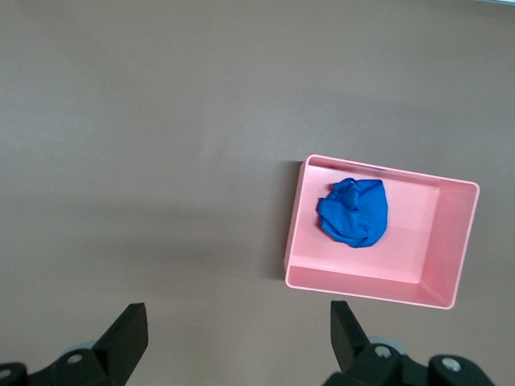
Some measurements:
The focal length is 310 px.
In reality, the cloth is 143 mm wide.
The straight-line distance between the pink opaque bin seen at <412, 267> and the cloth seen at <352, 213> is 209 mm.
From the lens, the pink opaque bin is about 673 mm away.
